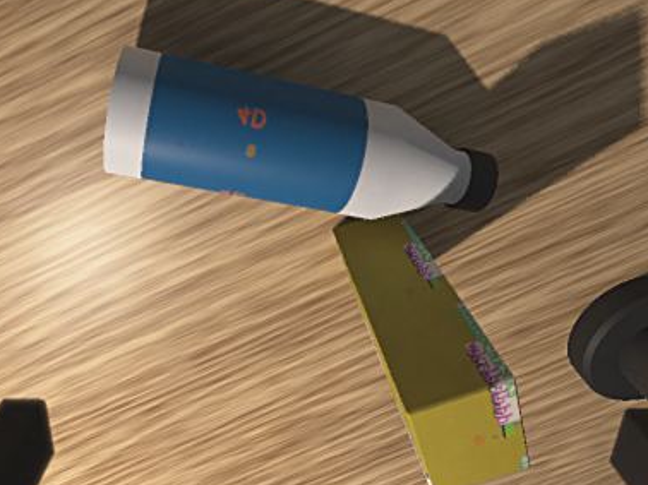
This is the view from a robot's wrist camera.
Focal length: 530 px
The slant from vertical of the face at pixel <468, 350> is 0°.
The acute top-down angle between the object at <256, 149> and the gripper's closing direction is 13°.
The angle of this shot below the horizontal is 59°.
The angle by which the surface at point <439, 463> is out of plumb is 90°.
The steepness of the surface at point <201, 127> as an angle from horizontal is 17°.
